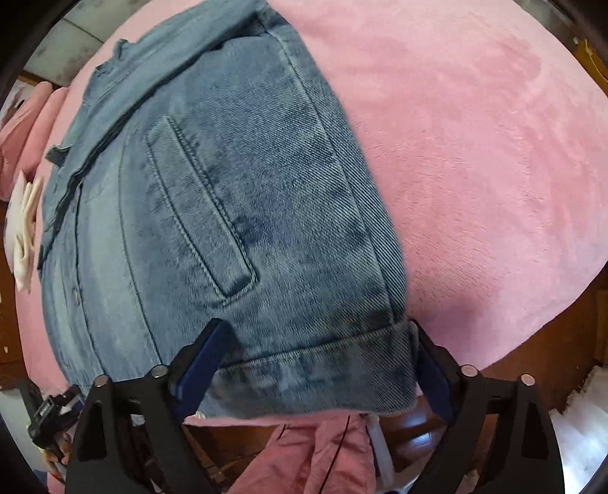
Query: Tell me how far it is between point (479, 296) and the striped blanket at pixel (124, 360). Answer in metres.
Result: I don't see any striped blanket in this image.
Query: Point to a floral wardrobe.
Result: I don't see any floral wardrobe in this image.
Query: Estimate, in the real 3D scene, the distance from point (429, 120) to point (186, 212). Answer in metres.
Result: Best guess: 0.144 m.
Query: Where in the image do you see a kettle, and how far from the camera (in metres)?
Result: I can't spot any kettle.
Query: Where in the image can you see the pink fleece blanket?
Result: (475, 152)
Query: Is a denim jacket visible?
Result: yes
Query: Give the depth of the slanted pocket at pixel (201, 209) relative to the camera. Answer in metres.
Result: Looks like 0.119 m.
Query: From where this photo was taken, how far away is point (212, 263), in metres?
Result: The camera is 0.117 m from point (212, 263).
